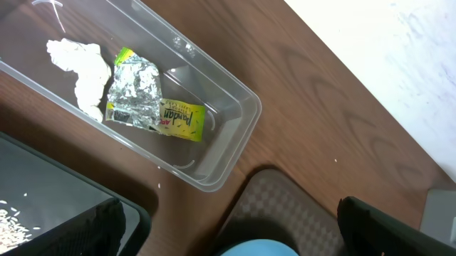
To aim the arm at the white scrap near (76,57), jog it 178 mm to the left and 30 mm up.
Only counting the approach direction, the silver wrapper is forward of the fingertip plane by 210 mm.
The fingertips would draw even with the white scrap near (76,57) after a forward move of 204 mm.
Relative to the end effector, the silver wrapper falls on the left.
